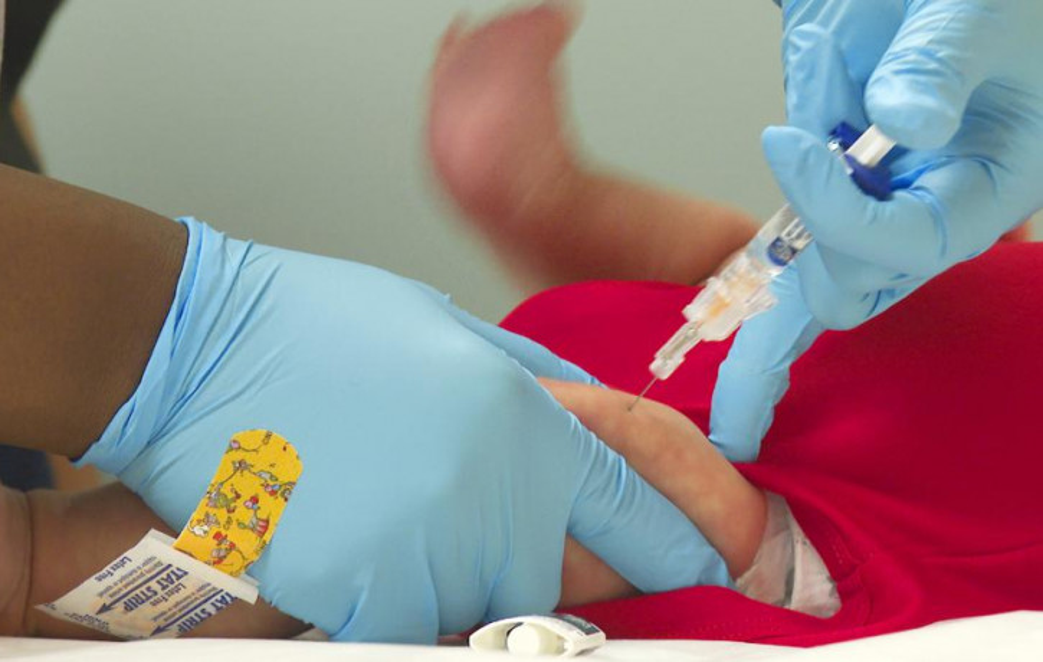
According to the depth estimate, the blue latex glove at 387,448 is 48cm from the camera.
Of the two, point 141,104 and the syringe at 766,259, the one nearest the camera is the syringe at 766,259.
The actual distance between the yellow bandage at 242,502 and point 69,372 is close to 6cm.
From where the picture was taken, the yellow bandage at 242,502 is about 47cm away.
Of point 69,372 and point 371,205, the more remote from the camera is point 371,205.
